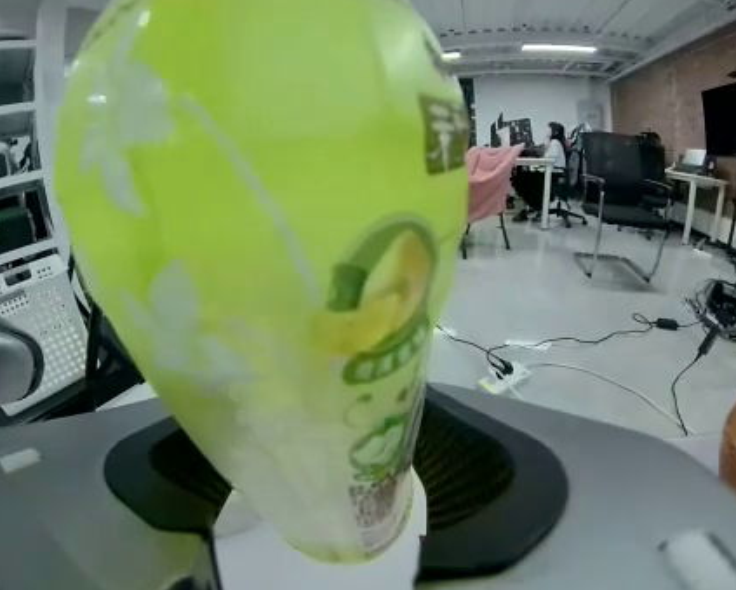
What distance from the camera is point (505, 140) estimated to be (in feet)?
7.809

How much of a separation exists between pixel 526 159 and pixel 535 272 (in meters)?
1.453

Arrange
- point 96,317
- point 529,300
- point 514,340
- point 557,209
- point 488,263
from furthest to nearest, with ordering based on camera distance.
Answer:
point 557,209, point 488,263, point 529,300, point 514,340, point 96,317

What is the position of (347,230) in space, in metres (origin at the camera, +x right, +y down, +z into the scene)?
(-0.004, -0.013, 0.053)

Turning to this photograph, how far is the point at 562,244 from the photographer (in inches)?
83.78

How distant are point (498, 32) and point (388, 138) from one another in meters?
5.219

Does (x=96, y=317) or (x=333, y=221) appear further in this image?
(x=96, y=317)

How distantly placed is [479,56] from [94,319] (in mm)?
5747

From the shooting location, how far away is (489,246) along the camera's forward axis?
218.5 cm

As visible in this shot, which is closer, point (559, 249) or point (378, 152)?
point (378, 152)

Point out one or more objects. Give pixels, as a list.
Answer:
- bottle [275,237]

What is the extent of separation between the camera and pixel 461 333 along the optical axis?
1167mm

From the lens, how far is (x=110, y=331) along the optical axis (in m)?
0.345

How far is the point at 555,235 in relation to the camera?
2.353 metres

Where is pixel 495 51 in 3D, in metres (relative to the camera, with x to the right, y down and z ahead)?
(2.374, -4.020, 3.218)

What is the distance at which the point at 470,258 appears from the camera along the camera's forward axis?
195.7 centimetres

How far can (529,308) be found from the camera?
1295 mm

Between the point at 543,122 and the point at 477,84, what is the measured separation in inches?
59.15
